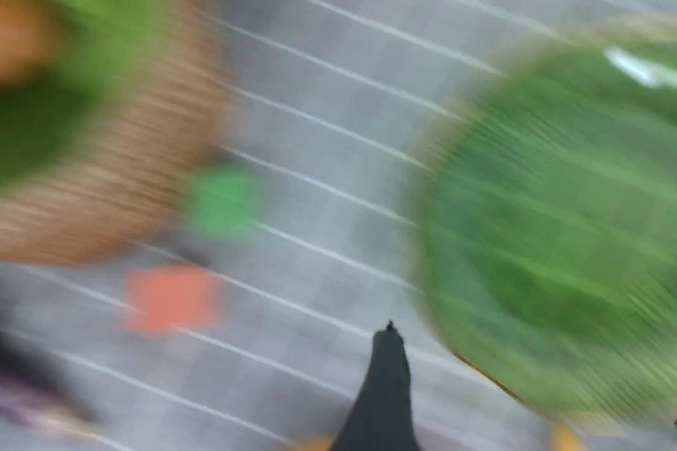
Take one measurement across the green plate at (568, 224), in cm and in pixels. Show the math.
Physical size ≈ 21.0 cm
Opposite edges: (568, 52), (568, 412)
Size in pixels = 412 − 52 = 360 px
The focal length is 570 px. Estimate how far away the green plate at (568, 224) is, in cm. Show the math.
Distance = focal length × physical size / size in pixels = 570 × 21.0 / 360 = 33.2 cm
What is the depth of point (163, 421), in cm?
35.1
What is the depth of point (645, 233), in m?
0.340
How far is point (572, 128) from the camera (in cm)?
36.3
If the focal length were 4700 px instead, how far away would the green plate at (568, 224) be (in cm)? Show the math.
Distance = focal length × physical size / size in pixels = 4700 × 21.0 / 360 = 274.2 cm
